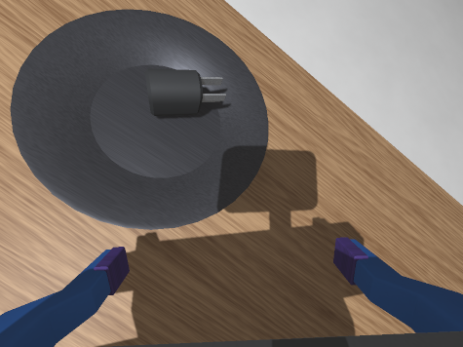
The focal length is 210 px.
Prompt: In the wrist view, how should the gripper be shifted to sit in line with the charger?
A: 3.2 centimetres left, 8.4 centimetres down
B: 3.2 centimetres right, 8.4 centimetres down
C: 3.2 centimetres left, 8.4 centimetres up
D: 3.2 centimetres right, 8.4 centimetres up
Response: C

Prompt: Operator check: the plate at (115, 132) left or right of TCP?
A: left
B: right
Response: A

Prompt: How far is pixel (405, 140) displaced sideways from the gripper fingers?
A: 19.4 centimetres left
B: 19.4 centimetres right
Response: B

Prompt: Given the gripper's current pointing direction, how far ahead of the fingertips is the plate?
A: 10.7 centimetres
B: 5.5 centimetres
C: 2.8 centimetres
D: 20.8 centimetres
Response: B

